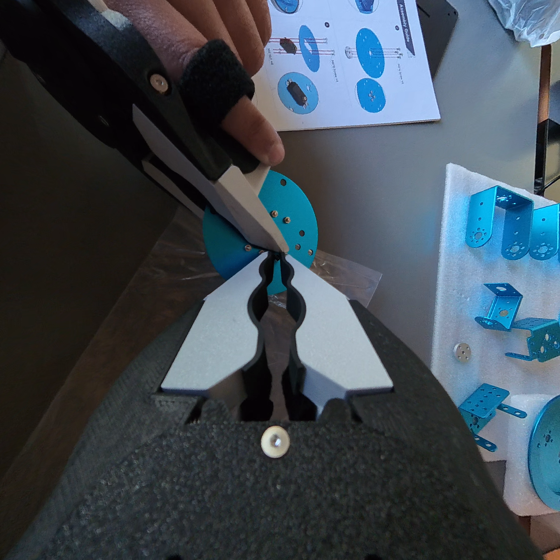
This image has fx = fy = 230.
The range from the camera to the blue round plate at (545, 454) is 25 centimetres.
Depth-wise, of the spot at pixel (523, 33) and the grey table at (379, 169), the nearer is the grey table at (379, 169).
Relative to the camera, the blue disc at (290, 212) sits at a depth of 16 centimetres.
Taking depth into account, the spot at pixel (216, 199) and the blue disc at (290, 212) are 6 centimetres apart.
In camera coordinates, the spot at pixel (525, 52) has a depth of 31 centimetres.
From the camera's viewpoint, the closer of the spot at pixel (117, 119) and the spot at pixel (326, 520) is the spot at pixel (326, 520).
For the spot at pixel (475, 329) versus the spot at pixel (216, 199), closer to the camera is the spot at pixel (216, 199).
